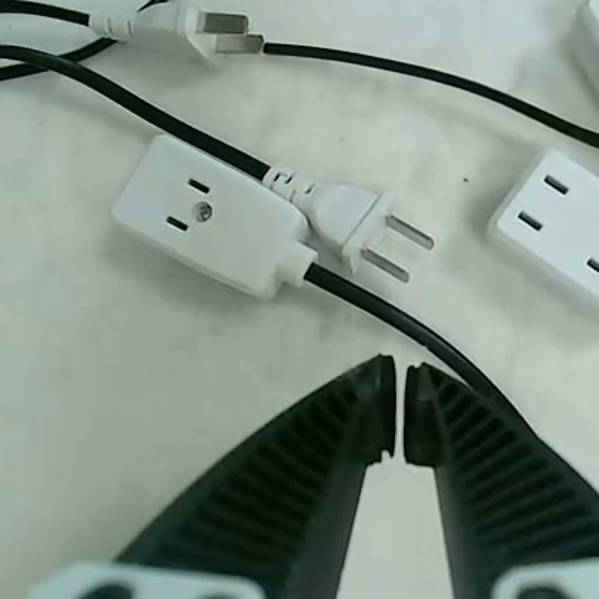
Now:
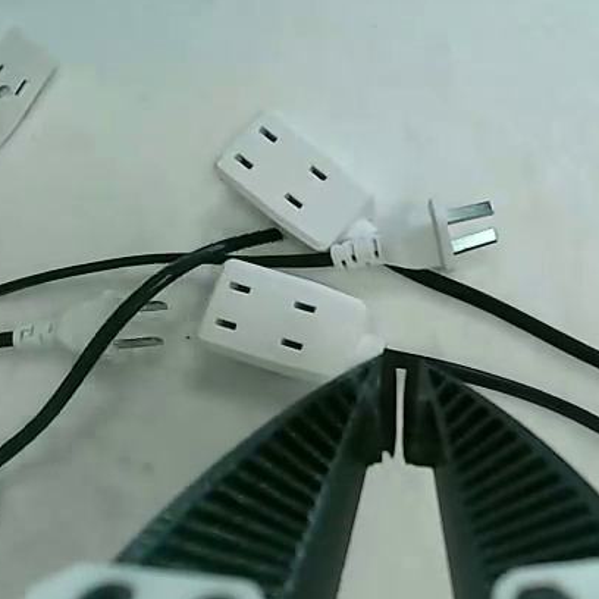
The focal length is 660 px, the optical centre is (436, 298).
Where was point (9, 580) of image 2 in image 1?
[208, 353]
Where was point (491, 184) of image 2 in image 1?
out of view
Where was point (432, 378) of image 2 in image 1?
on the gripper
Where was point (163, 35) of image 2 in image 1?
out of view
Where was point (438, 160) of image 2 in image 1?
out of view
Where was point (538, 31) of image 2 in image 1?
out of view
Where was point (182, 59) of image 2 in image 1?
out of view
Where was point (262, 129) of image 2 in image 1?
out of view
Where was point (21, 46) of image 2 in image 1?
out of view
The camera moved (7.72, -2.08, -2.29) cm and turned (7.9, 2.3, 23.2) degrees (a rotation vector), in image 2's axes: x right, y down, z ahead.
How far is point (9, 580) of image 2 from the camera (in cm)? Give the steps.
In image 1: (208, 353)
Lens distortion: small
Corrected for the turn = (208, 353) rotated by (-7.9, -2.3, -23.2) degrees = (232, 541)
Parallax in x = 232 - 9 = 223 px
Pixels from centre = 232 - 436 = -204 px
Depth = (focal length * move right - pixels from centre * move ahead) / parallax = (660 * 7.72 - (-204) * (-2.29)) / 223 = (5095.2 - 467.16) / 223 = 4628.04 / 223 = 20.8 cm
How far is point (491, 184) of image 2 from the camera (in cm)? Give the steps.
In image 1: out of view, so can't triangulate
Depth: about 23.2 cm
